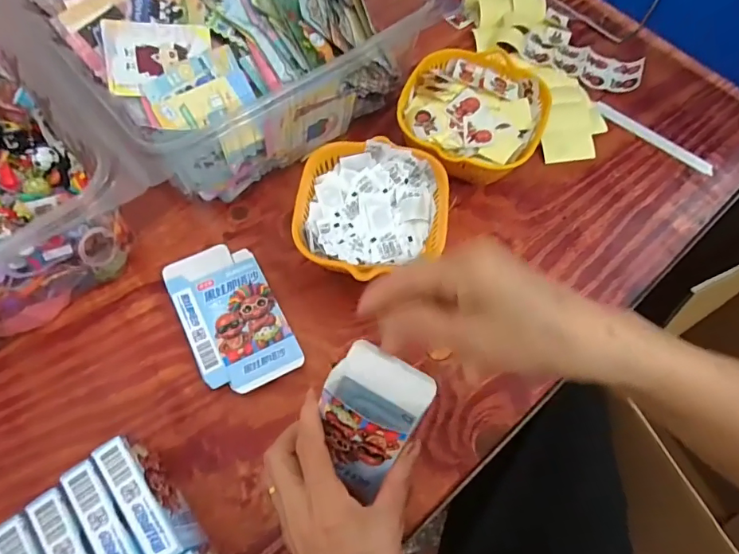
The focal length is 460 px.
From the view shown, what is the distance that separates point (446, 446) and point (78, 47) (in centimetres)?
48.0

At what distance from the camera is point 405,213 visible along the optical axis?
1.443 ft

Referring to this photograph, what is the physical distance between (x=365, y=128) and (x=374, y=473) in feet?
1.266

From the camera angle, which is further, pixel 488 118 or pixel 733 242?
pixel 733 242

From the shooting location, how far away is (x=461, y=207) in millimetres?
497

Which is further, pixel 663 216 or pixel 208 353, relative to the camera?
pixel 663 216

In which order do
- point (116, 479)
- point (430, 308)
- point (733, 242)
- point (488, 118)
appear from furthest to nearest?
1. point (733, 242)
2. point (488, 118)
3. point (116, 479)
4. point (430, 308)

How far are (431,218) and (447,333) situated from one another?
204 millimetres

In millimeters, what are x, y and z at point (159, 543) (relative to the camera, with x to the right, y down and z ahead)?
(-136, 173, 295)

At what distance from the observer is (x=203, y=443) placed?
379mm

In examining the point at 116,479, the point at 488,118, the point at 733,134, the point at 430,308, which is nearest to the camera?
the point at 430,308

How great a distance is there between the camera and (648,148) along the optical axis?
533 millimetres

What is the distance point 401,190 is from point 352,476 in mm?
265

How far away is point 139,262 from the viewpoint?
45.2 cm

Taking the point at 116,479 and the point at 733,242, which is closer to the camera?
the point at 116,479

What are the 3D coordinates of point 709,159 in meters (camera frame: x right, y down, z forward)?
(0.394, -0.136, 0.534)

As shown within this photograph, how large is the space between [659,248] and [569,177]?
0.386ft

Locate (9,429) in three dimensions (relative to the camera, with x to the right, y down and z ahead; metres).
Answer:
(-0.305, 0.129, 0.384)

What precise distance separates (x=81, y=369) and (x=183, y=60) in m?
0.292

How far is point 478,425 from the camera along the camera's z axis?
1.298 ft

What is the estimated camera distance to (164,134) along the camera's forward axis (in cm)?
37.0

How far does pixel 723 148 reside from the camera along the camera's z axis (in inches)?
21.35

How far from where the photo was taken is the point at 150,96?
1.308 feet
